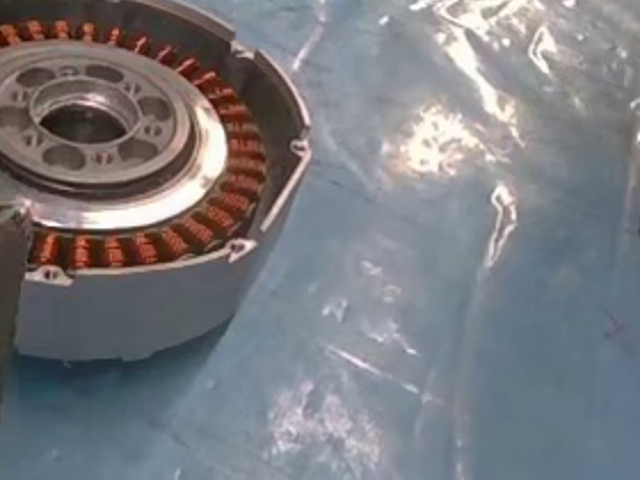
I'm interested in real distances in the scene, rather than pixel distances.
measured distance pixel x=396, y=293 to pixel x=625, y=316: 5.8 centimeters.
Distance (pixel x=618, y=417, pixel x=540, y=248): 4.9 centimeters.
point-to-point distance pixel x=248, y=323–pixel x=1, y=76: 7.3 centimeters.
depth reading for pixel x=248, y=323: 19.3 centimeters.
greater camera distance (pixel x=618, y=417, pixel x=540, y=248): Pixel x=540, y=248.
depth to pixel x=547, y=298: 22.4 centimeters.
